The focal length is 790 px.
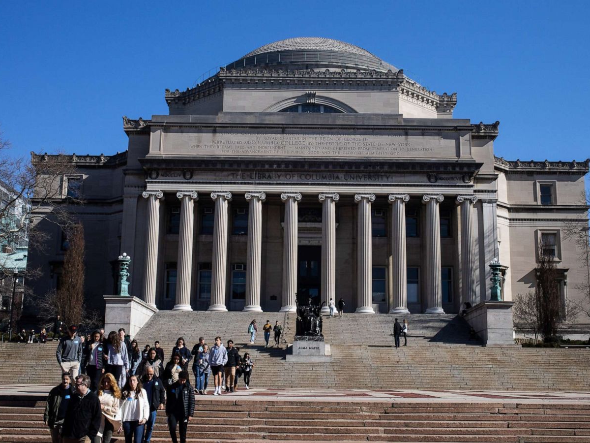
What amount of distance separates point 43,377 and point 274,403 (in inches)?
585

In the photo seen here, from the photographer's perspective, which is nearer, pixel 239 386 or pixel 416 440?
pixel 416 440

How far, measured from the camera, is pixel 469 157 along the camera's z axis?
51.4m

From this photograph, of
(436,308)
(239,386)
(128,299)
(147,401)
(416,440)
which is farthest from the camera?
(436,308)

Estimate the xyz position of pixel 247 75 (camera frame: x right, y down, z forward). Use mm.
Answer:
(-3520, -10714, 58289)

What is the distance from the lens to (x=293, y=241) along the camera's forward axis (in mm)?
50228

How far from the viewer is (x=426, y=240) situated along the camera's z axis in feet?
166

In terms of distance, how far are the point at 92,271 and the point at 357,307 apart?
19.7 metres

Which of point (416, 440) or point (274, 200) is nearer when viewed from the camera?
point (416, 440)

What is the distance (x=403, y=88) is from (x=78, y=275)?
27.6 m

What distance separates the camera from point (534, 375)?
31416 mm

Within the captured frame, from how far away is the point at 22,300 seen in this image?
182ft

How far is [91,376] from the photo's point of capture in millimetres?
18272

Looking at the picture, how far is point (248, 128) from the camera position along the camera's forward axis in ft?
171

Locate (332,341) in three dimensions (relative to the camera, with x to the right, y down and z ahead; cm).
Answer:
(191, 619, 4075)

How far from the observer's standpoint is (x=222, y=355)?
23.6m

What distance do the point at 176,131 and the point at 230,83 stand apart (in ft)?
27.3

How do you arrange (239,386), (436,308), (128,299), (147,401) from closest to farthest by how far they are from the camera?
1. (147,401)
2. (239,386)
3. (128,299)
4. (436,308)

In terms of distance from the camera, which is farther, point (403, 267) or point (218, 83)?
point (218, 83)

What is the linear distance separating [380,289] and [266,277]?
7695 millimetres

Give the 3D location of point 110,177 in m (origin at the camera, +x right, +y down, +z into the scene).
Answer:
(-13.57, -3.25, 58.65)

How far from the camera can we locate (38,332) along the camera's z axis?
53465mm

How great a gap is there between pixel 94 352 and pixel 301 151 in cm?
3477
